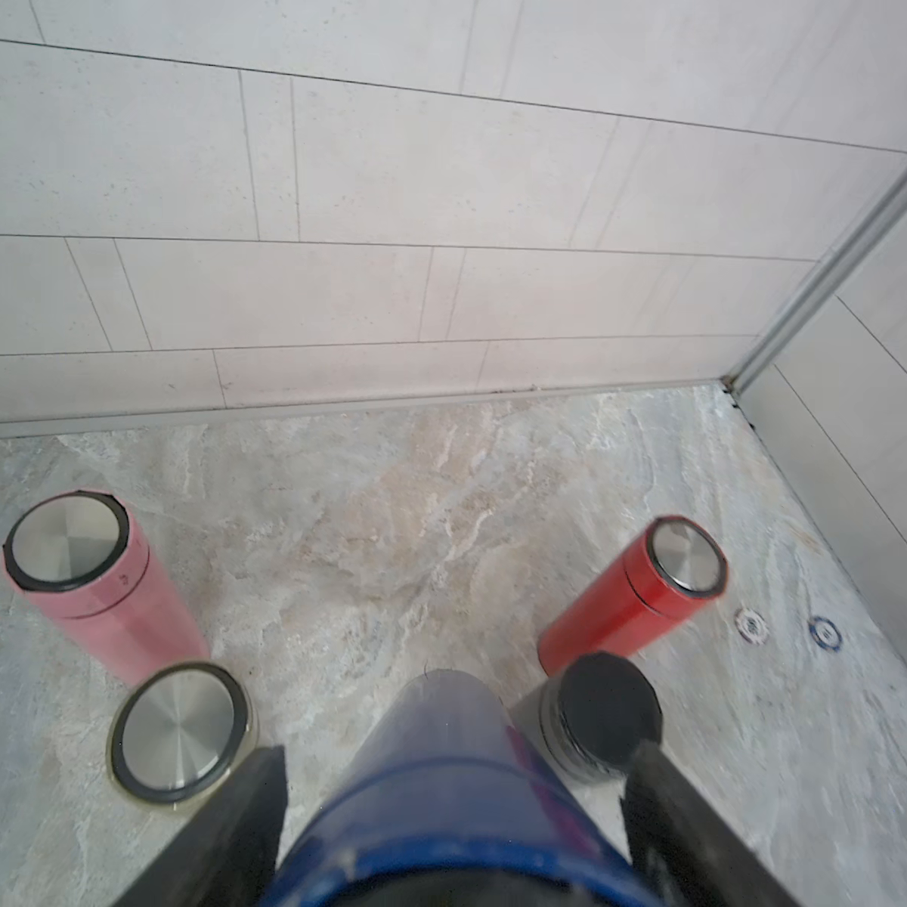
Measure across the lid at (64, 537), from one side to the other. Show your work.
Physical size ≈ 5.2 cm
Edge pixels: (46, 500), (87, 582)
Size in the image = √((87 − 46)² + (582 − 500)²) = 92 px
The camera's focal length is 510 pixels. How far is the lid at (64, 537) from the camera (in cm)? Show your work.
Depth = focal length × physical size ÷ size in the image = 510 × 5.2 ÷ 92 = 28.8 cm
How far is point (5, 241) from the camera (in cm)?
42.9
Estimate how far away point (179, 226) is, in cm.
45.2
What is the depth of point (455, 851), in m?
0.07
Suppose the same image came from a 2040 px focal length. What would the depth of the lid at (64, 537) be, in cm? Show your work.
Depth = focal length × physical size ÷ size in the image = 2040 × 5.2 ÷ 92 = 115.3 cm
